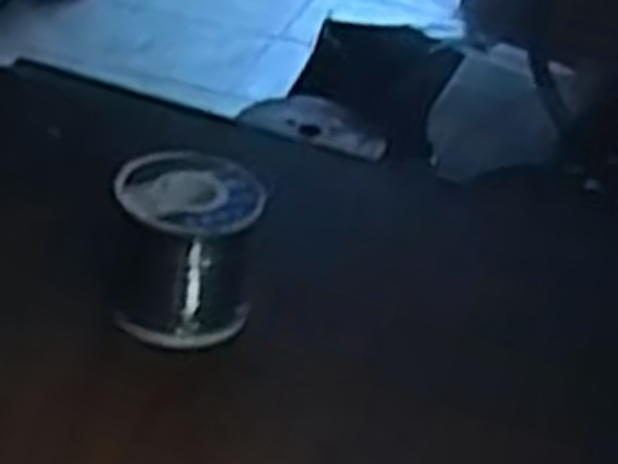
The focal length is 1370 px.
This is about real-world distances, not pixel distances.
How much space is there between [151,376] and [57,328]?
1.51 inches

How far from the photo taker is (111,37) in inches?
109.19

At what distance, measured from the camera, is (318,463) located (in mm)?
439

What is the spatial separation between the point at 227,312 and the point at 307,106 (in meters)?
1.742

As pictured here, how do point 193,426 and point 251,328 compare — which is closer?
point 193,426

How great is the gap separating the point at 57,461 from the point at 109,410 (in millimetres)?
29

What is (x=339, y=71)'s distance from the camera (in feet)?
7.614

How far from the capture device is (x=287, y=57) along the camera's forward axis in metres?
2.747

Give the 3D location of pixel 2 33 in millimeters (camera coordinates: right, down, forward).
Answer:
(-609, -395, 2675)

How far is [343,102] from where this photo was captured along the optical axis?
7.438 ft

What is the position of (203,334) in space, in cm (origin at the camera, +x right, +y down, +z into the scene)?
(-3.8, 3.7, 48.7)

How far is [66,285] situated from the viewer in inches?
19.44

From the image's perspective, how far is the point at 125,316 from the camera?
1.587ft

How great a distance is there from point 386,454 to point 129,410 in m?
0.085

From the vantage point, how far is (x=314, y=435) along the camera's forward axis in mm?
448

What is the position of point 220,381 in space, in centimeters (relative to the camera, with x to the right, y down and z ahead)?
(-3.1, 5.1, 46.6)

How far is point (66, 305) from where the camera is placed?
484mm

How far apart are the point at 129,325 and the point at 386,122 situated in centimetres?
172.5

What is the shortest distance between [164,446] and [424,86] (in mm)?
1725
